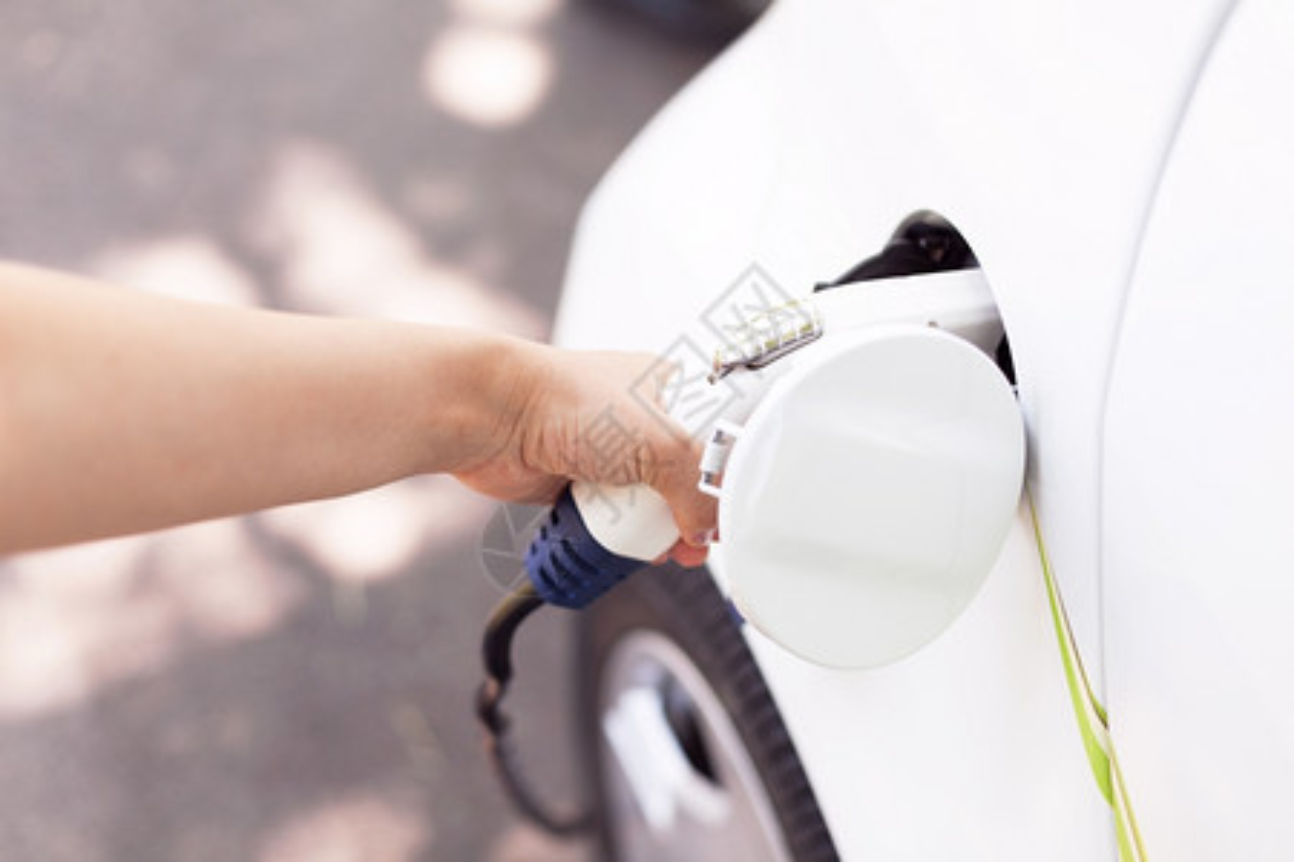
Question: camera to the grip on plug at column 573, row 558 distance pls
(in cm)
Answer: 123.8 cm

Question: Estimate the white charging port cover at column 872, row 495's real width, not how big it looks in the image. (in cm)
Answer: 16.0 cm

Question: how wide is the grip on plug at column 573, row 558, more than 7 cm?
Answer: no

